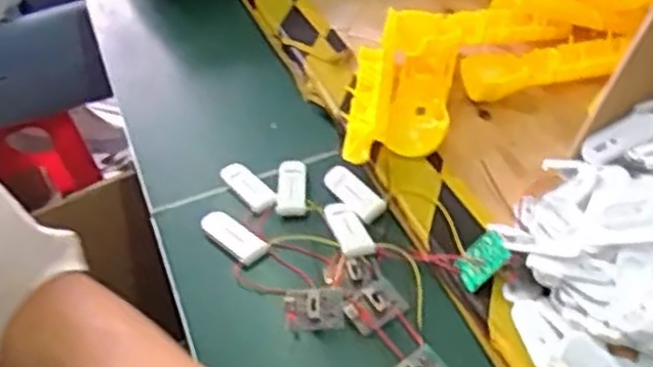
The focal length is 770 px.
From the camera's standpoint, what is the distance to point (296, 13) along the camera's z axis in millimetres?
779

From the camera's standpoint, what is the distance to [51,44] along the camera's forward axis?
124.5 cm

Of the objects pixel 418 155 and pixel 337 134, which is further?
pixel 337 134

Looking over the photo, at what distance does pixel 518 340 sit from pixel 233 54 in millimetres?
453

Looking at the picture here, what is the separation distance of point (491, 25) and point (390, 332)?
30.6 cm

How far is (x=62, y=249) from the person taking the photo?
0.436 metres

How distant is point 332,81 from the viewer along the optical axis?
2.213 feet

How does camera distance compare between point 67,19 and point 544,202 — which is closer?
point 544,202

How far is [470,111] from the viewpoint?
61.9cm

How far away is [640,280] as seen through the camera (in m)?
0.422

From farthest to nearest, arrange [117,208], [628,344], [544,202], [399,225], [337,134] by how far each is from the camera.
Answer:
[117,208] → [337,134] → [399,225] → [544,202] → [628,344]

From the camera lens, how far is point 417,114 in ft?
1.991

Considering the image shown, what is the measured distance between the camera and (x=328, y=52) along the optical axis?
705mm

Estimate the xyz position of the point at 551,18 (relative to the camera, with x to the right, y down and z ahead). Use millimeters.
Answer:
(193, -141, 654)

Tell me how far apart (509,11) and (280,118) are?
0.219 m

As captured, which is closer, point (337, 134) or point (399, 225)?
point (399, 225)

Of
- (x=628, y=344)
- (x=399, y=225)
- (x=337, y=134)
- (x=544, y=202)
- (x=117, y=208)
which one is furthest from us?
(x=117, y=208)

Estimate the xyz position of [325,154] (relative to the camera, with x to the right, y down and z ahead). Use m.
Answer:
(-0.001, -0.023, 0.604)

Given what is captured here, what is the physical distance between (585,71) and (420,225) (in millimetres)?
207

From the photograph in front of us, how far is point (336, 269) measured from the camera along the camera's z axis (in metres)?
0.506

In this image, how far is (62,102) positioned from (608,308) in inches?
42.35

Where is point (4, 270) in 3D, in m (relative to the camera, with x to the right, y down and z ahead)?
(-0.159, 0.043, 0.385)

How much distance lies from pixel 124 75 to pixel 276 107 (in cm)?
22.2
